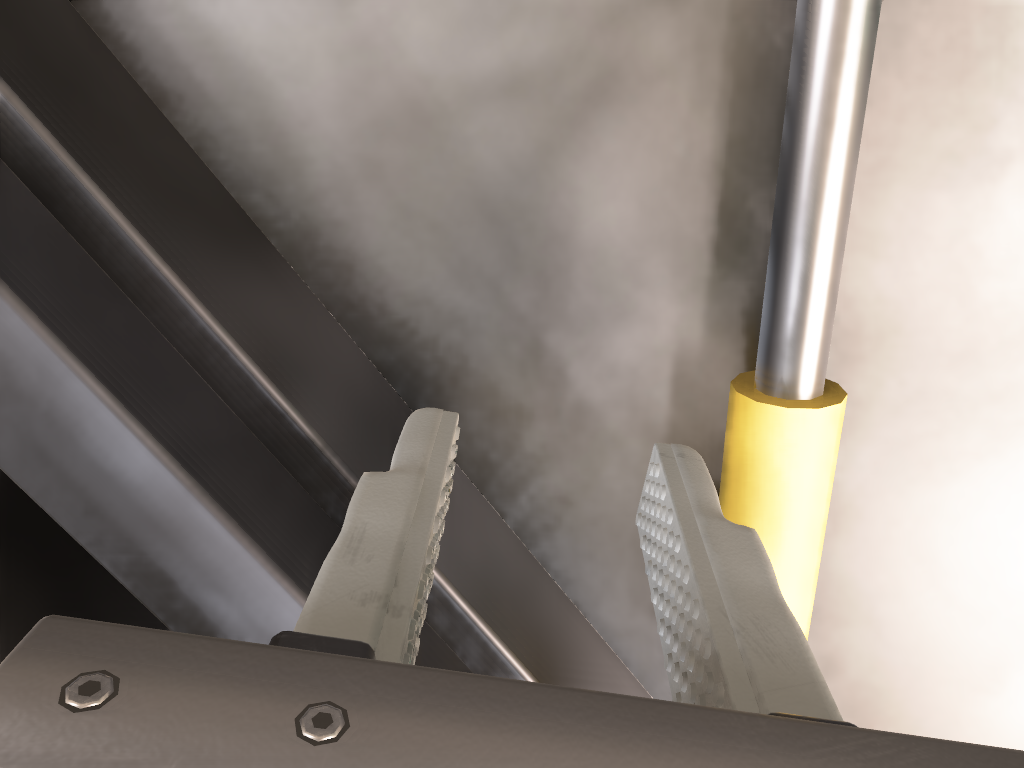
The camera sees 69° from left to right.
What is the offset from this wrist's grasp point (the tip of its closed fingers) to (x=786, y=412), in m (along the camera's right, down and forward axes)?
(0.053, -0.012, 0.003)

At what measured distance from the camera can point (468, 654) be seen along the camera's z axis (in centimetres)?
17.7

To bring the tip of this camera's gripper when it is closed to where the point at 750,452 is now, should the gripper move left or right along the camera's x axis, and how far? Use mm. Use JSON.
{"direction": "right", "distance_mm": 47}

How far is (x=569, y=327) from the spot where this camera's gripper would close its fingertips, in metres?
0.043

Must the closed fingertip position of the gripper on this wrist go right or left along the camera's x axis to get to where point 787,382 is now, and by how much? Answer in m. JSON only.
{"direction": "right", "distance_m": 0.054}

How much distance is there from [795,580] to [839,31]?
0.121m

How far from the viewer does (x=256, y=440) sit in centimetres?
15.7

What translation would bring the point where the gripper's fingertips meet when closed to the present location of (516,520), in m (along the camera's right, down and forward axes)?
(-0.007, 0.021, 0.051)

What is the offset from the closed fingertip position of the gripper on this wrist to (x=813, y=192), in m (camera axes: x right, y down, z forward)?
(0.054, -0.057, -0.010)

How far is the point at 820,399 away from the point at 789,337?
0.66 inches

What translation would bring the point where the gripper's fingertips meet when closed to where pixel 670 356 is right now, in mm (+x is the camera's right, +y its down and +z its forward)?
(32, -25, 27)

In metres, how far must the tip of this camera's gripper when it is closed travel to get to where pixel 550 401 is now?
0.038

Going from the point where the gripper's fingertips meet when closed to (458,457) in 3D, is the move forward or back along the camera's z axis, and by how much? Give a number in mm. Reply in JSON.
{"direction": "forward", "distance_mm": 45}

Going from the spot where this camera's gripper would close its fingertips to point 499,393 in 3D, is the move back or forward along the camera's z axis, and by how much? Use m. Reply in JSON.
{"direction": "forward", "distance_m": 0.036}

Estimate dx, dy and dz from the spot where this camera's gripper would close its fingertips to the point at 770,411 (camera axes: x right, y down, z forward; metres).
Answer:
(0.050, -0.012, 0.005)

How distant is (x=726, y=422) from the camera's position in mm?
185

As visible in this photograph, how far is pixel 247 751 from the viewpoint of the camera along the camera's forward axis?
0.063m

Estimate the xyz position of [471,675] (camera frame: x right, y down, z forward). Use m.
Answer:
(-0.004, 0.029, 0.075)

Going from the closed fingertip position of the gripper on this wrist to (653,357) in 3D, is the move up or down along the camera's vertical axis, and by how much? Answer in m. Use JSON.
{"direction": "up", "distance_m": 0.025}
